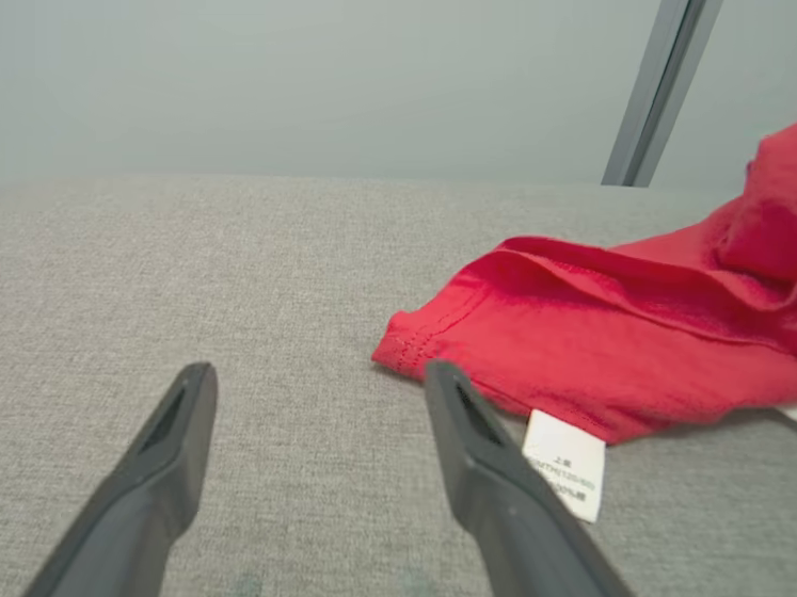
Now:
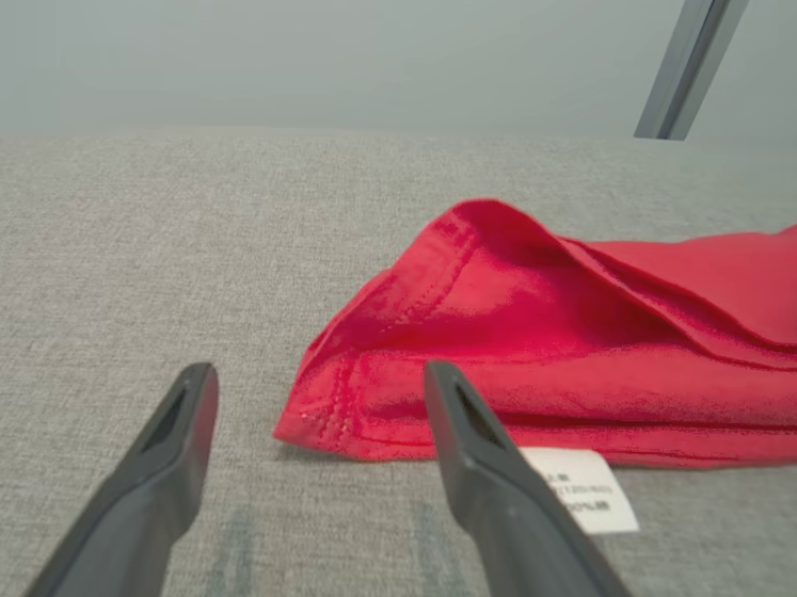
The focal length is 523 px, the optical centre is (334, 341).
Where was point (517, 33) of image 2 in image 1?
[492, 91]
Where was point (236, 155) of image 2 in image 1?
[241, 200]
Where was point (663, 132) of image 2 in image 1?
[627, 180]
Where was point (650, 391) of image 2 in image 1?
[578, 387]
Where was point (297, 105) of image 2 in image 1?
[293, 154]
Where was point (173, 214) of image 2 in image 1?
[188, 251]
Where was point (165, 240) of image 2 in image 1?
[183, 272]
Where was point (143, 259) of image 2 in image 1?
[164, 288]
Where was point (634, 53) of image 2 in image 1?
[598, 109]
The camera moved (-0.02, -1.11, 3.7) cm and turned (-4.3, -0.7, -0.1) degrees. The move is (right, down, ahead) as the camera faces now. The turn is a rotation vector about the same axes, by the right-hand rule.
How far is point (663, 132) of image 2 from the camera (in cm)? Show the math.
Same point in image 1: (627, 180)
Lens distortion: small
Corrected for the turn = (627, 180) rotated by (4.3, 0.7, 0.1) degrees = (644, 135)
Parallax in x = 644 - 663 = -19 px
Pixels from centre = 644 - 334 = 310 px
Depth = (focal length · move right - pixels from centre · move ahead) / parallax = (523 · (-0.02) - 310 · 3.7) / (-19) = (-10.46 - 1147) / (-19) = -1157.46 / (-19) = 60.9 cm
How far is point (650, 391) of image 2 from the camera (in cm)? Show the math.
Same point in image 1: (578, 387)
Lens distortion: small
Corrected for the turn = (578, 387) rotated by (4.3, 0.7, 0.1) degrees = (585, 348)
Parallax in x = 585 - 650 = -65 px
Pixels from centre = 585 - 334 = 251 px
Depth = (focal length · move right - pixels from centre · move ahead) / parallax = (523 · (-0.02) - 251 · 3.7) / (-65) = (-10.46 - 928.7) / (-65) = -939.16 / (-65) = 14.4 cm
